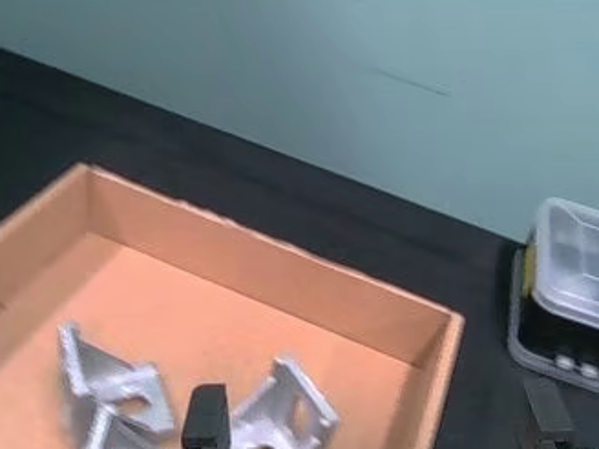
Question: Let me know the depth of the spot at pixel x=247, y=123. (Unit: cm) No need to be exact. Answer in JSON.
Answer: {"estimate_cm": 81}

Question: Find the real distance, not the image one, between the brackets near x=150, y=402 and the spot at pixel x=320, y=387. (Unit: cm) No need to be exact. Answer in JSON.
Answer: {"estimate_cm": 8}

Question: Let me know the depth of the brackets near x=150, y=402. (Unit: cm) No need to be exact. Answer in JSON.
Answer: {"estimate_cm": 30}

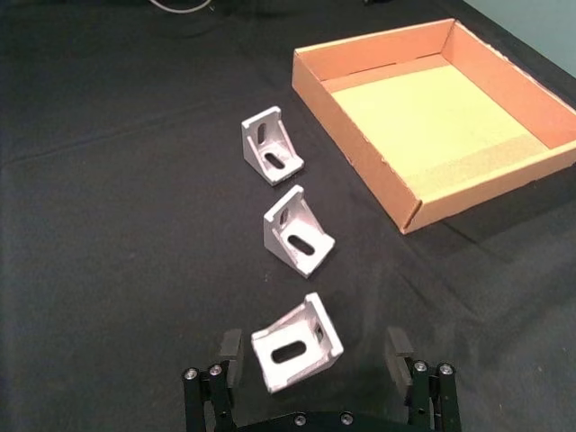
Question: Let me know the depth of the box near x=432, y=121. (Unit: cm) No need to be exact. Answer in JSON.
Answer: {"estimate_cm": 35}

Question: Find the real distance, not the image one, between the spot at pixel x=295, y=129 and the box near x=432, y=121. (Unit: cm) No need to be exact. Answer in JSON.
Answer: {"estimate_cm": 14}

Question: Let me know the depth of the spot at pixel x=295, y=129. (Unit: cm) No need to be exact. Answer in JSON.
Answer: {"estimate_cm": 33}

